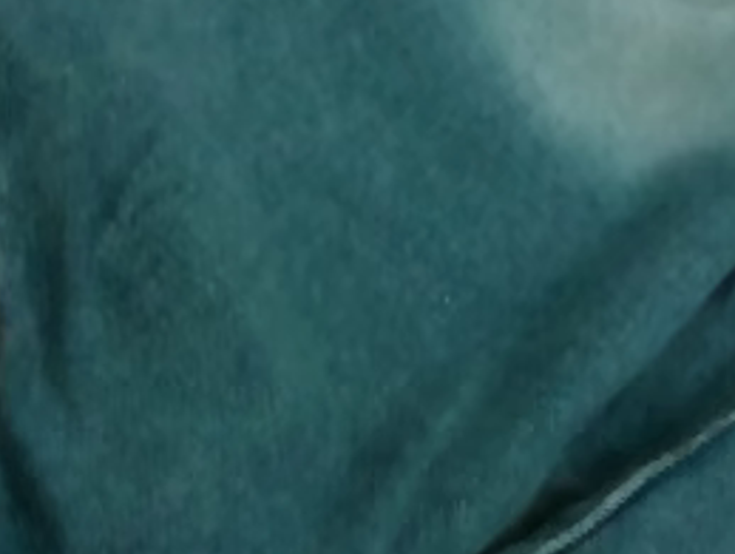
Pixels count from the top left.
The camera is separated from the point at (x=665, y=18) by 38.1 centimetres.
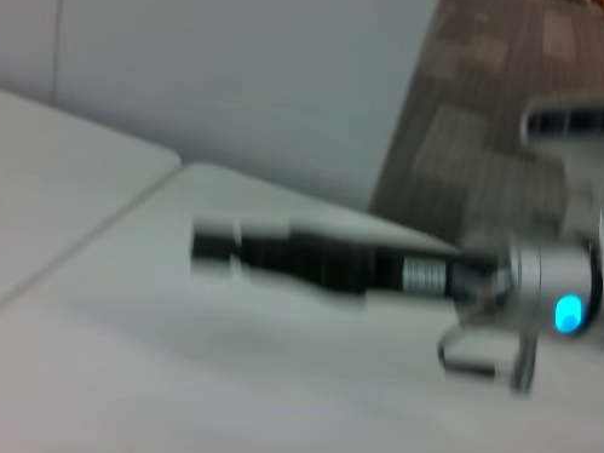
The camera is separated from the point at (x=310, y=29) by 71.5 centimetres.
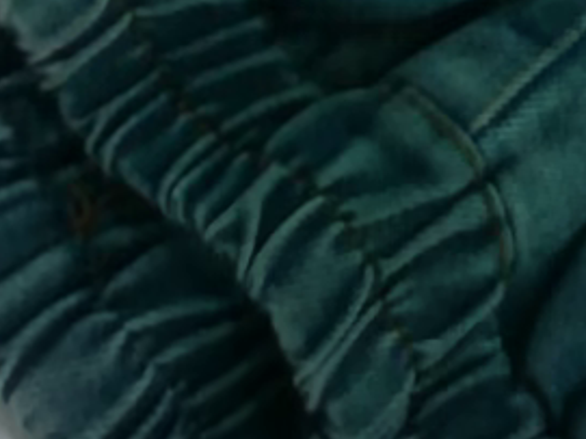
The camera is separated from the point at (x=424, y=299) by 19.5 centimetres.
